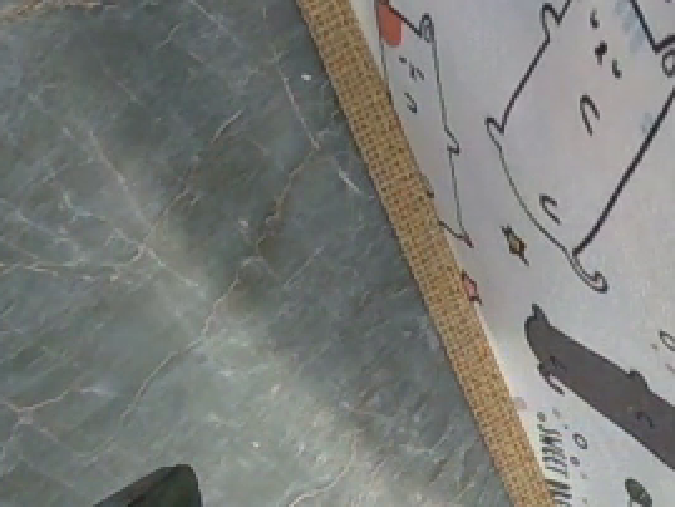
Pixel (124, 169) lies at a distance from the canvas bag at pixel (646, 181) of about 12.4 cm.
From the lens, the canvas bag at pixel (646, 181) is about 16.1 cm away.
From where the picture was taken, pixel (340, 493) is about 25.9 cm away.
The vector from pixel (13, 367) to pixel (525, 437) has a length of 13.3 cm.
